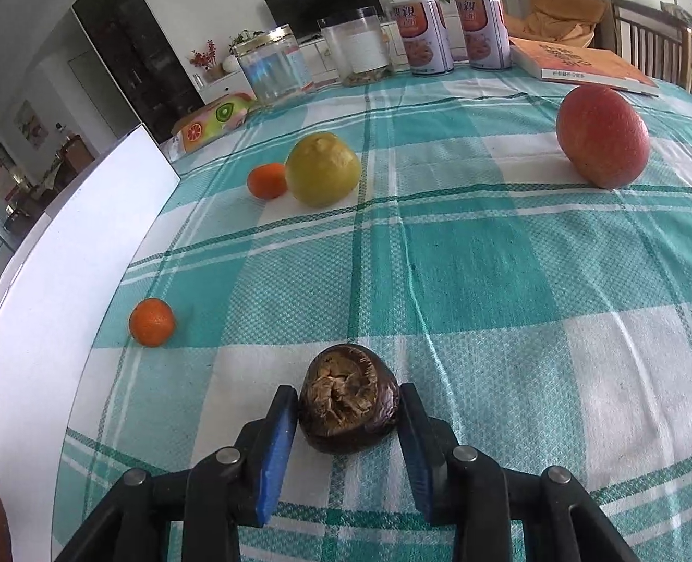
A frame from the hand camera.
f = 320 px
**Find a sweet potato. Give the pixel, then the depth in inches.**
Can't see any sweet potato.

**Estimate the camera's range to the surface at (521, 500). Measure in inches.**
2.2

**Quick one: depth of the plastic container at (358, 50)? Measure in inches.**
14.1

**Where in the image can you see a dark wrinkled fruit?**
(348, 397)

